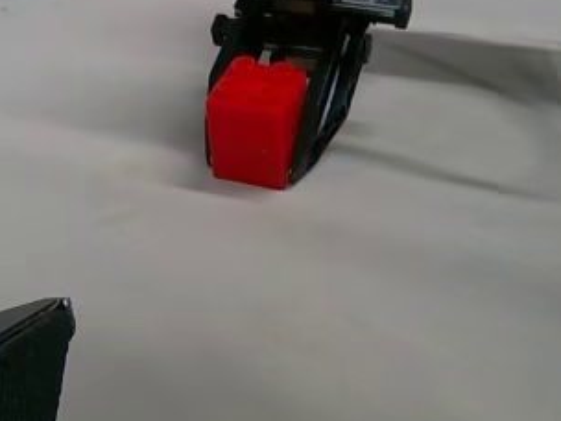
Which of these two is further from the camera: point (379, 257), point (322, 405)?

Point (379, 257) is more distant.

Q: distance between point (150, 161) and point (322, 405) (centimeters)?

I get 16 centimeters.

Depth to point (251, 152), please. I need it in centimeters.

That's 29 centimeters.

Please tell me the depth of point (238, 185) as seen from the camera. I need it in centimeters.

30 centimeters from the camera.

